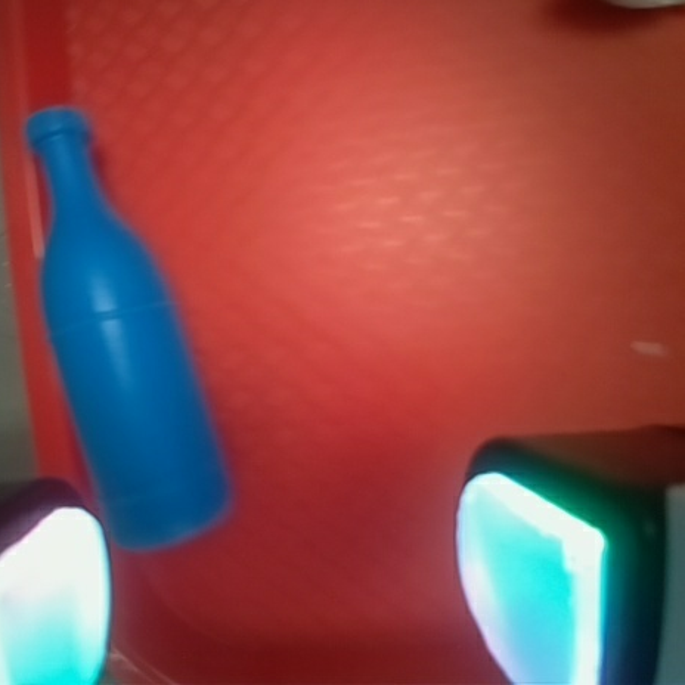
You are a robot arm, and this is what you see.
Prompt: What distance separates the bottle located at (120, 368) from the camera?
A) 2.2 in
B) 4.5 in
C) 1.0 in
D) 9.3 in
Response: B)

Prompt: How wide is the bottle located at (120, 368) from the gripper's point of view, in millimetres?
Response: 31 mm

